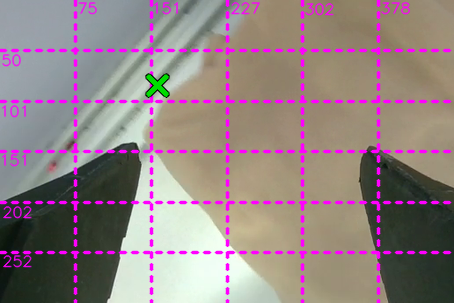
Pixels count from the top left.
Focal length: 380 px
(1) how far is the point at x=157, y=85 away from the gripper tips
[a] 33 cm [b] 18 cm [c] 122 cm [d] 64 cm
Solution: [b] 18 cm
